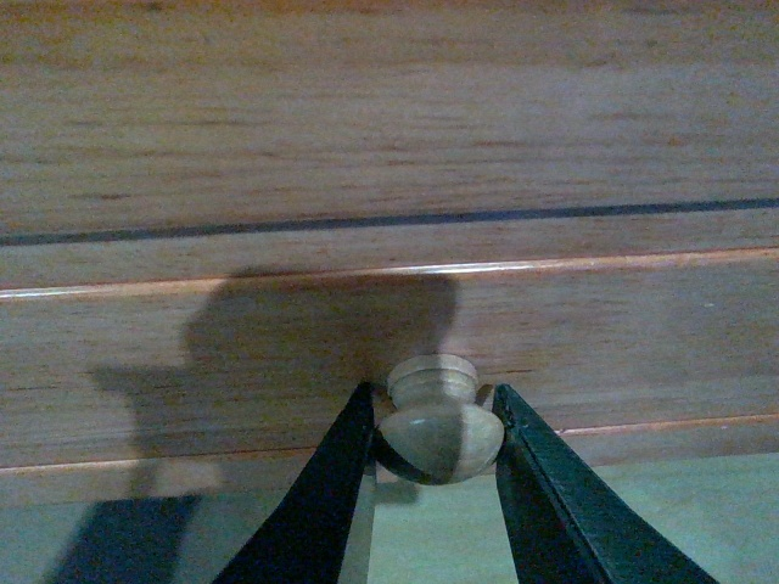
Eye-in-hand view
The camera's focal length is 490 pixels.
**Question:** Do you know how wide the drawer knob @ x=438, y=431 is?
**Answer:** Around 19 millimetres.

